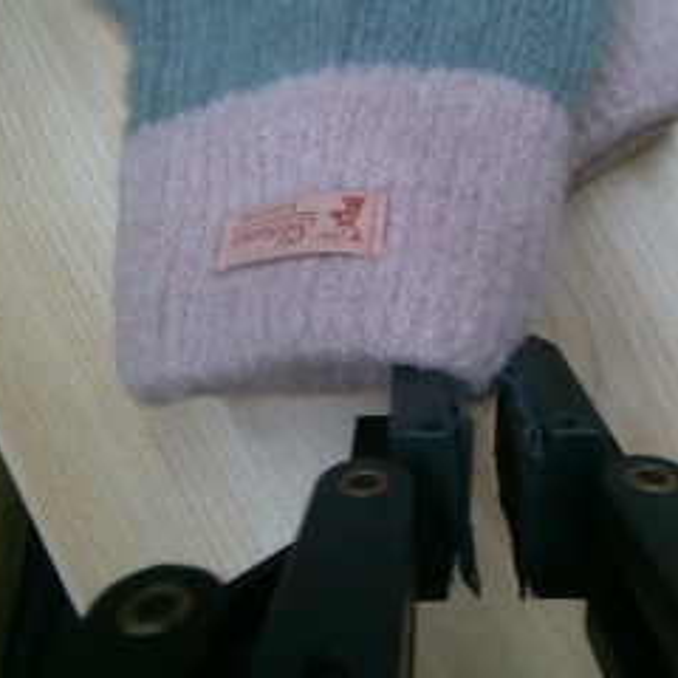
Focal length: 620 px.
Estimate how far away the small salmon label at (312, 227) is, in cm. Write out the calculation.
Real span ≈ 2.8 cm
Endpoints: (224, 236), (384, 220)
Span in the image = √((384 - 224)² + (236 - 220)²) = 161 px
Distance = focal length · real span / span in the image = 620 · 2.8 / 161 = 10.8 cm
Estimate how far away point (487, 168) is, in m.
0.102
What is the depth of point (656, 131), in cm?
12.5
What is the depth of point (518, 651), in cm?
12.3
